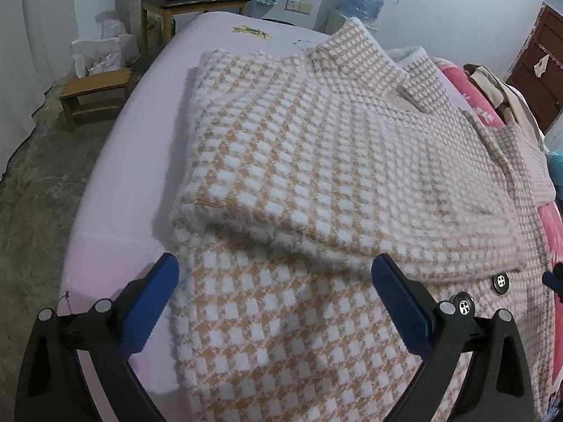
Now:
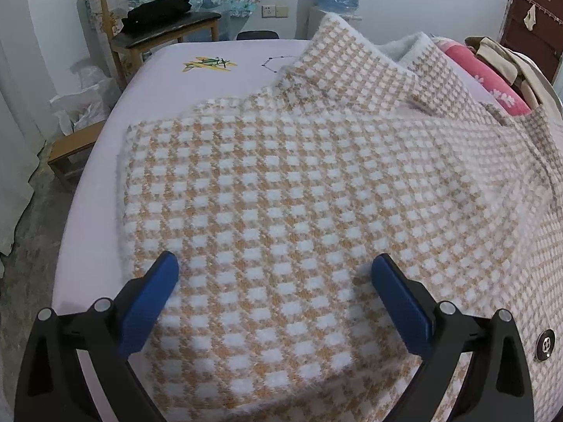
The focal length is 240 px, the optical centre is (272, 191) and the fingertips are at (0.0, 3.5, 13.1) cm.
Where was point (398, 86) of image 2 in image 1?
[392, 77]
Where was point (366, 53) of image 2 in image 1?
[374, 50]
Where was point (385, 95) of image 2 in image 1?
[382, 81]
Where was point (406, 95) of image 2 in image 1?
[397, 85]
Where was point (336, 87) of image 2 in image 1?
[348, 66]
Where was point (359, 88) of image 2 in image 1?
[364, 71]
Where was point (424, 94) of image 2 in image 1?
[412, 89]
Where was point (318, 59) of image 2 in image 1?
[339, 45]
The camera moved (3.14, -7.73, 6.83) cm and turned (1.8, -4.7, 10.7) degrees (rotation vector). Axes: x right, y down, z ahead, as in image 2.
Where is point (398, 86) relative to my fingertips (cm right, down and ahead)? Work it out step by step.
In image 1: (392, 77)
Lens distortion: too large to triangulate
Depth ≈ 21.8 cm
Right of the camera ≈ 13.8 cm
Down from the camera ≈ -11.5 cm
Offset = (right, down, depth) - fingertips = (13.8, -11.5, 21.8) - (0.0, 3.5, 13.1) = (13.8, -15.0, 8.7) cm
If I closed now, would that point be between the fingertips? no
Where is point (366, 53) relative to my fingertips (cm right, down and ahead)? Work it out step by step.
In image 1: (374, 50)
Lens distortion: too large to triangulate
Depth ≈ 21.9 cm
Right of the camera ≈ 10.5 cm
Down from the camera ≈ -15.3 cm
Offset = (right, down, depth) - fingertips = (10.5, -15.3, 21.9) - (0.0, 3.5, 13.1) = (10.5, -18.8, 8.8) cm
If I closed now, would that point be between the fingertips? no
